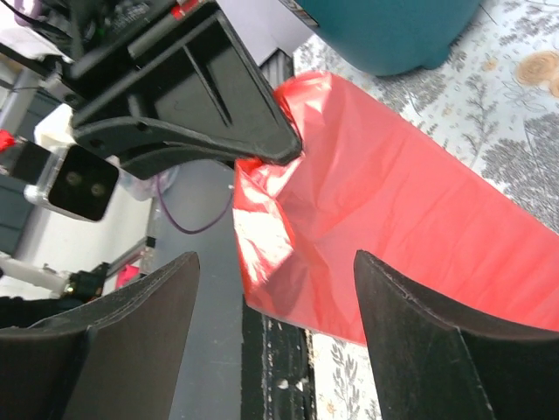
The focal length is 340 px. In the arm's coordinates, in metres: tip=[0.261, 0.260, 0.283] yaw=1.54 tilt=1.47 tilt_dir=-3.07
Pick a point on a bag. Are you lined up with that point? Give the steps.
Bag: at (371, 185)
Where the gripper would land if lowered straight down: (276, 258)
Offset right in the image ≈ 0.038 m
Offset up in the image ≈ 0.033 m
Image right, in the arm's axes = (cos(yaw), sin(yaw)) = (cos(1.54), sin(1.54)) = (0.031, 1.000)
Image up, in the arm's axes = (-sin(yaw), cos(yaw)) = (-1.000, 0.031)
Move = offset right × image right + offset up × image up = 0.038 × (0.031, 1.000) + 0.033 × (-1.000, 0.031) = (-0.032, 0.039) m
Target = tip + move = (0.261, 0.260) + (-0.032, 0.039) = (0.229, 0.299) m
Length of the move = √((-0.032)² + 0.039²) = 0.050 m
Lined up (within 0.02 m)? 0.050 ≥ 0.02, so no
